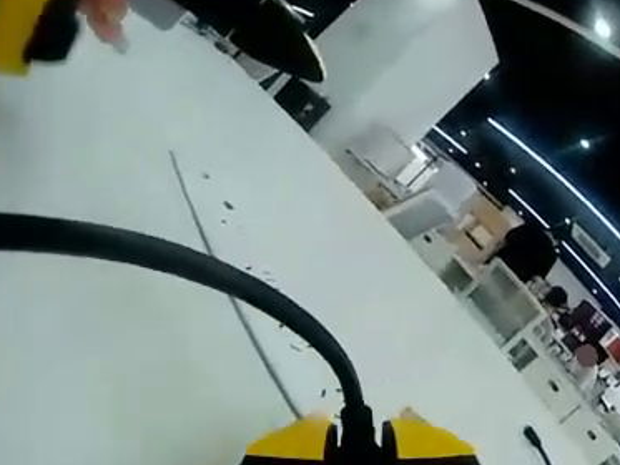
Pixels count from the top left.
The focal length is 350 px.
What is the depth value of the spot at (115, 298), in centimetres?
12.2 centimetres
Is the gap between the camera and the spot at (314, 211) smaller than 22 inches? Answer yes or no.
Yes
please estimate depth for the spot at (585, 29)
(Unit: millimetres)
1604 millimetres
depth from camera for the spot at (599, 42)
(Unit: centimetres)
156.8 centimetres
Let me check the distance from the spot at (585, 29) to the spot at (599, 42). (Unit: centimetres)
13.8 centimetres
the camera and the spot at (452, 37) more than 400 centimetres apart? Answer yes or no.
No
